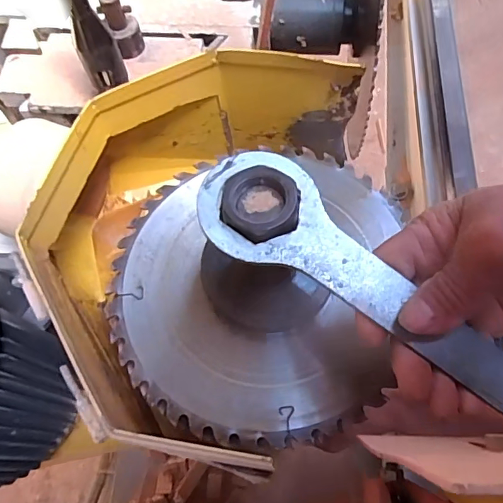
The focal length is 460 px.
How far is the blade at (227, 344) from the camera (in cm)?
35.9
